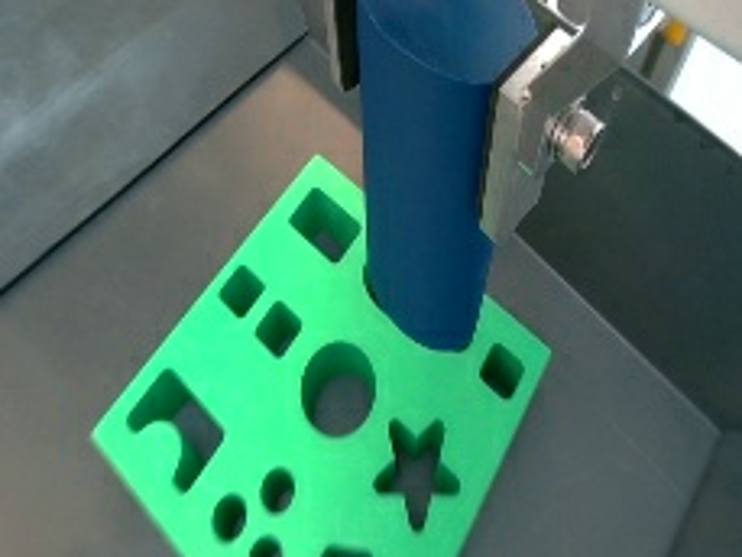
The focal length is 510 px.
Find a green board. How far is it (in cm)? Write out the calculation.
Pixel: (286, 438)
Endpoints: (186, 317), (461, 544)
Apparent size = sqrt((461 - 186)^2 + (544 - 317)^2) = 357 px
Real size: about 22.8 cm
Depth = focal length * real size / apparent size = 510 * 22.8 / 357 = 32.6 cm
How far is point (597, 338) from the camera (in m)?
0.429
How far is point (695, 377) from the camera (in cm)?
39.9
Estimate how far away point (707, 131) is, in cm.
33.4
